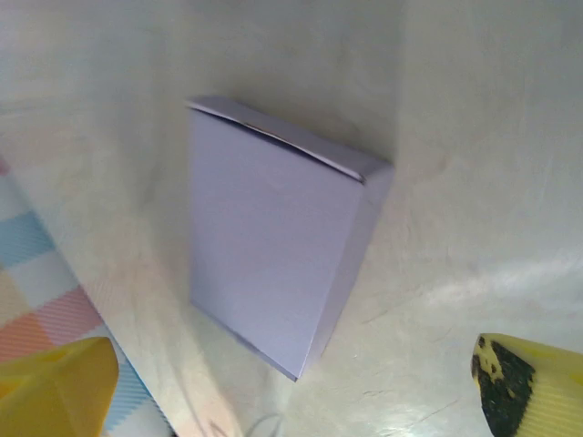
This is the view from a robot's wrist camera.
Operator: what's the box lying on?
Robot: The box is lying on a shiny grey surface.
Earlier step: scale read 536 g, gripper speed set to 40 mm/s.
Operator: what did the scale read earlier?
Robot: The scale read 536 g.
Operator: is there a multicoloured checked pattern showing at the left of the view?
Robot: Yes, there's a multicoloured checked pattern at the left.
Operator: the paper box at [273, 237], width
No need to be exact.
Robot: 14 centimetres
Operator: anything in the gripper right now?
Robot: No, nothing held
